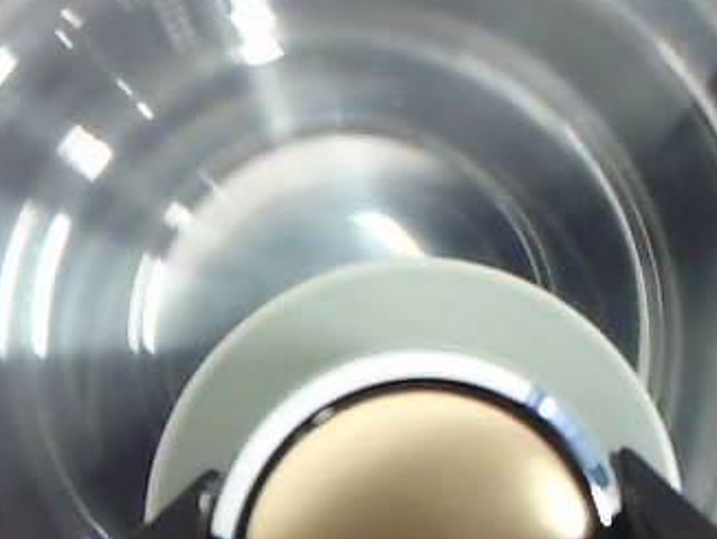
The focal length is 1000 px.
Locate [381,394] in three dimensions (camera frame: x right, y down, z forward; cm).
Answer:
(0.3, 1.4, 10.9)

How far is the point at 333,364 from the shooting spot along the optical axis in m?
0.12

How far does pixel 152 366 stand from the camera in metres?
0.30

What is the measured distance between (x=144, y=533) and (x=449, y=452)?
0.03 m

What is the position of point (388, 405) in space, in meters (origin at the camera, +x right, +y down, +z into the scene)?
(0.003, 0.015, 0.108)

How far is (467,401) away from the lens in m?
0.11

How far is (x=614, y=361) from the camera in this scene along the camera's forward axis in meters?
0.14

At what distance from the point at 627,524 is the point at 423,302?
1.55 inches

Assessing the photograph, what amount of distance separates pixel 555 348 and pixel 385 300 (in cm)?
2.5

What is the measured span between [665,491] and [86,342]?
0.20 metres

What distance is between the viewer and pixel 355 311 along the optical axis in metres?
0.13

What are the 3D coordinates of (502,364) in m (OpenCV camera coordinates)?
(0.016, 0.011, 0.110)

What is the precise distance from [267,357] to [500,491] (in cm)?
3.9

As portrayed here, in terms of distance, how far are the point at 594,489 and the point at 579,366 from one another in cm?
3.3

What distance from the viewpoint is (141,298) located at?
0.985 feet

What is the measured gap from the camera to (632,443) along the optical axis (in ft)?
0.44

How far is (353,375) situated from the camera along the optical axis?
0.11m

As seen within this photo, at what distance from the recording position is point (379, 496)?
4.20 inches
